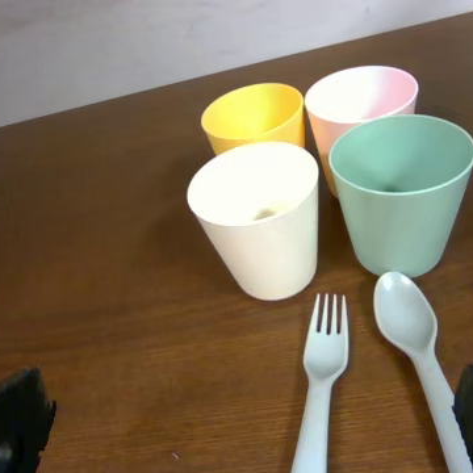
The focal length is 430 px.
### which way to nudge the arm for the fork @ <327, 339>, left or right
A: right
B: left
A

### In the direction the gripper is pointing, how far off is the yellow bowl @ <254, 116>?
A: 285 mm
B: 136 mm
A

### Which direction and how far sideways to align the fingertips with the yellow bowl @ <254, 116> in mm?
4 mm to the left

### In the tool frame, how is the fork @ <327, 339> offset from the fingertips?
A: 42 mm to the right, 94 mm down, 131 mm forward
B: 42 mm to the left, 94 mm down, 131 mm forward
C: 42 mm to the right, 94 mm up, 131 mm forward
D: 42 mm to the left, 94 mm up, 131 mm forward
A

